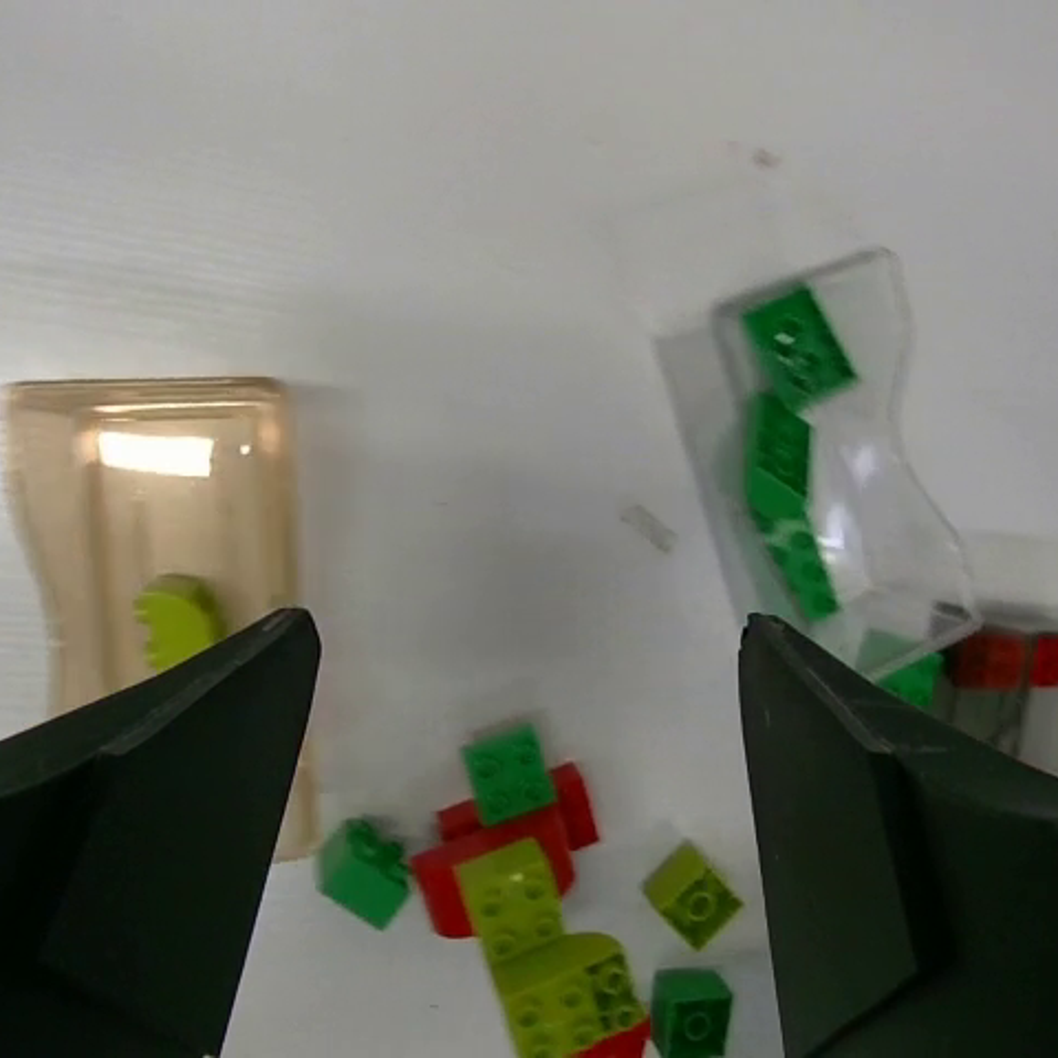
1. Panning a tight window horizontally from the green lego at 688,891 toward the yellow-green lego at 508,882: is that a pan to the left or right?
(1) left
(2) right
1
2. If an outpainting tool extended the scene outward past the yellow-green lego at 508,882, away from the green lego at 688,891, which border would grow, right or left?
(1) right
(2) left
2
